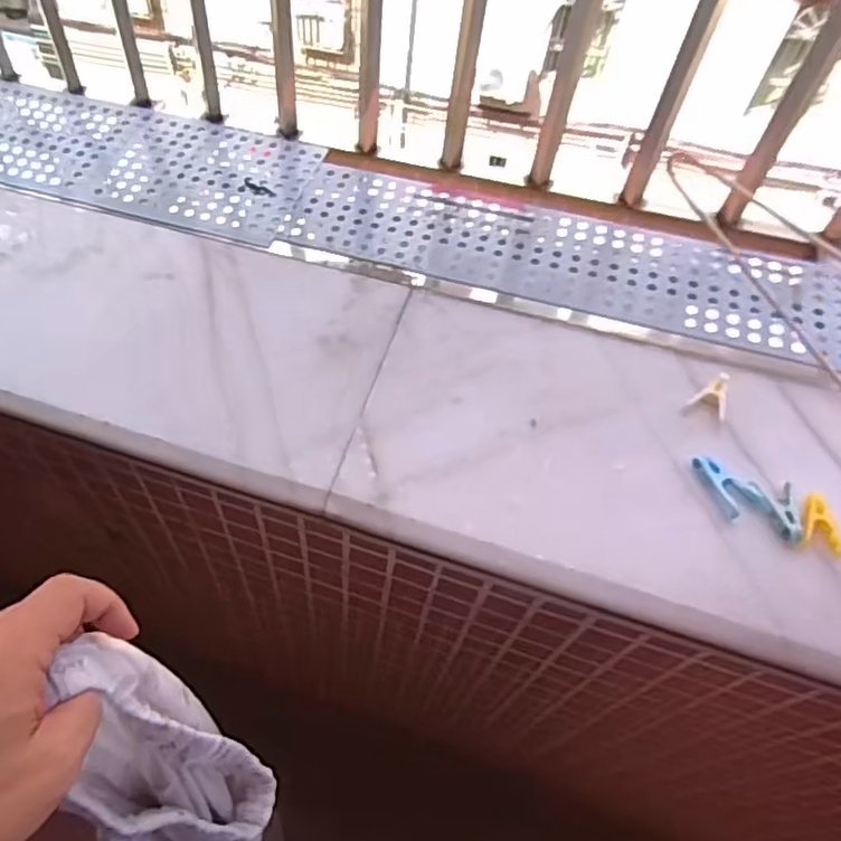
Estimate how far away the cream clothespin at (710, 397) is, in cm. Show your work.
Opposite edges: (721, 372), (721, 422)
True span ≈ 4.6 cm
Apparent span = 422 - 372 = 50 px
Focal length ≈ 670 px
Distance from the camera = focal length * true span / apparent span = 670 * 4.6 / 50 = 61.6 cm
